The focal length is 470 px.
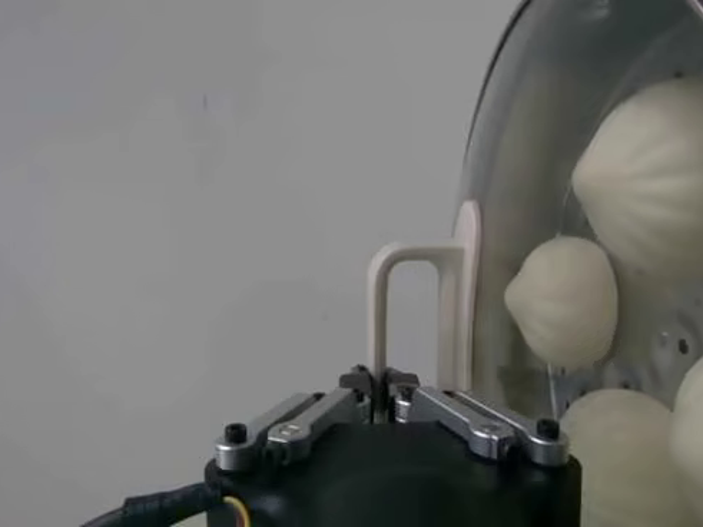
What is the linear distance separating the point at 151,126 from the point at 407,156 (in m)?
0.27

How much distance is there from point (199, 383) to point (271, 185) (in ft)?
0.80

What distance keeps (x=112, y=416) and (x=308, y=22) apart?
491 mm

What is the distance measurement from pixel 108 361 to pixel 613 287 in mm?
520

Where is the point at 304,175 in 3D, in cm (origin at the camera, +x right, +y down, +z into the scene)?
(-5.0, -9.3, 50.0)

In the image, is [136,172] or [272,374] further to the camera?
[272,374]

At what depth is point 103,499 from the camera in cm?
57.0

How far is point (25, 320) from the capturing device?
53.0cm

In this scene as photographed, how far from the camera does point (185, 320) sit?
531 millimetres

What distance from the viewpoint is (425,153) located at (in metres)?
0.50

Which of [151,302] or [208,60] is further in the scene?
[151,302]

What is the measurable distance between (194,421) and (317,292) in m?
0.22

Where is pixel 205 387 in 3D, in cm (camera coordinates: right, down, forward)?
(-17.0, 14.4, 54.5)

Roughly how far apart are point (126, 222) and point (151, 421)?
0.23 meters

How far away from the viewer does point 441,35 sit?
473 mm

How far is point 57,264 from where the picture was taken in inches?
20.42

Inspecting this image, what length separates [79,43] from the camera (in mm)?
474

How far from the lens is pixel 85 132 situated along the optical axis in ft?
1.61

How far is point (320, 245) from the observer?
514mm

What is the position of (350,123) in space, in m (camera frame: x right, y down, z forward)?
(-0.002, -0.145, 0.491)

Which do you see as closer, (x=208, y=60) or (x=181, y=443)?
(x=208, y=60)
